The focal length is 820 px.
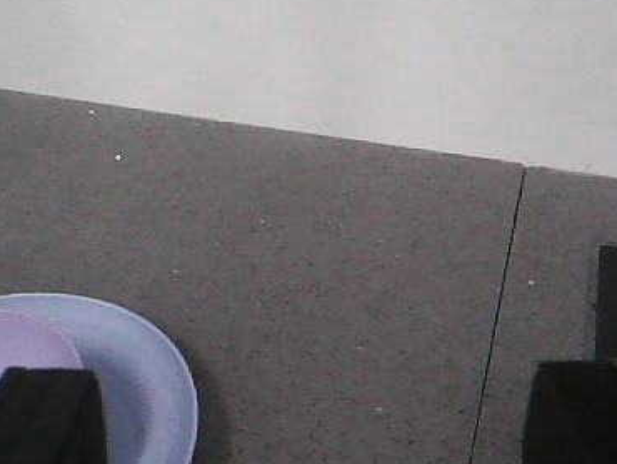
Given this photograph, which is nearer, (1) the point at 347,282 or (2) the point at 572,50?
(1) the point at 347,282

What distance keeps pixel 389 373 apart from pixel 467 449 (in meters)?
0.07

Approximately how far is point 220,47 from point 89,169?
0.509 feet

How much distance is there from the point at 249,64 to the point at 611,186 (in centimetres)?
32.0

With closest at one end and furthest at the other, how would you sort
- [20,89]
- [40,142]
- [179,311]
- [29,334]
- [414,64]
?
1. [29,334]
2. [179,311]
3. [414,64]
4. [40,142]
5. [20,89]

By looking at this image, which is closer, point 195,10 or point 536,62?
point 536,62

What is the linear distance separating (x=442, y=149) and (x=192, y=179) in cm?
21.5

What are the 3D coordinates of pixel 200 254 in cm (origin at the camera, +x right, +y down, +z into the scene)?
(-7.7, 1.6, 59.3)

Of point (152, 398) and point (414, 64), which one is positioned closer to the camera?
point (152, 398)

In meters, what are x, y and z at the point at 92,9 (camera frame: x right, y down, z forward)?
(-0.193, -0.200, 0.735)

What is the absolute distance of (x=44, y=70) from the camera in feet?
2.60

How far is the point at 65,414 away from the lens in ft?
0.32

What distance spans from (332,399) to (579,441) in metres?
0.39

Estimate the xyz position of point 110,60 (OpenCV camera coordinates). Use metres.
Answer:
(-0.183, -0.159, 0.761)

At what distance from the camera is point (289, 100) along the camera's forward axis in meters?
0.73

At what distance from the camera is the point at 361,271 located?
576 mm

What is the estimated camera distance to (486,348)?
0.52 meters

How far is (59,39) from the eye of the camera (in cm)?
76.5

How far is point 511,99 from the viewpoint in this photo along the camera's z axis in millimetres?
662

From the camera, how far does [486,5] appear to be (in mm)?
625

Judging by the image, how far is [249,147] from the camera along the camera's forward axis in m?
0.72

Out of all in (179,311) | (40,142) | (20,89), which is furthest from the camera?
(20,89)

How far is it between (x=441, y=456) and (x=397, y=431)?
0.03m
